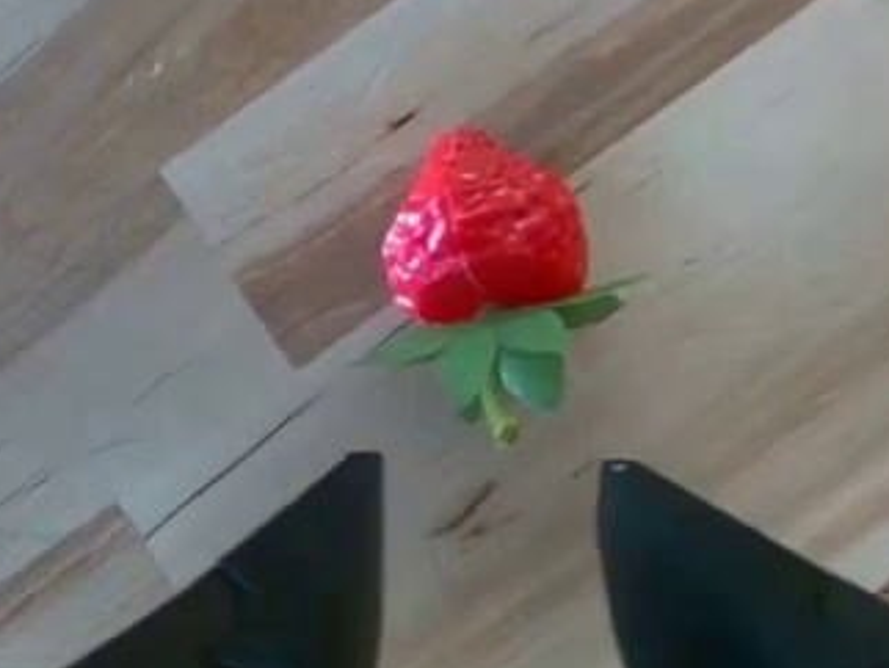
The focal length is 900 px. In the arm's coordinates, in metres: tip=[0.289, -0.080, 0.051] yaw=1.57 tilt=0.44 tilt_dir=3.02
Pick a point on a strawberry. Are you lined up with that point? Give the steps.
Strawberry: at (479, 230)
Where the gripper would land: (447, 480)
Error right in the image ≈ 0.001 m
Error up in the image ≈ 0.037 m
Image right, in the arm's axes = (cos(yaw), sin(yaw)) = (cos(1.57), sin(1.57)) = (0.001, 1.000)
Image up, in the arm's axes = (-sin(yaw), cos(yaw)) = (-1.000, 0.001)
Move = error right * image right + error up * image up = 0.001 * (0.001, 1.000) + 0.037 * (-1.000, 0.001) = (-0.037, 0.001) m
Target = tip + move = (0.289, -0.080) + (-0.037, 0.001) = (0.252, -0.079) m
Length of the move = sqrt((-0.037)^2 + 0.001^2) = 0.037 m
Lined up (within 0.02 m)? 0.037 >= 0.02, so no
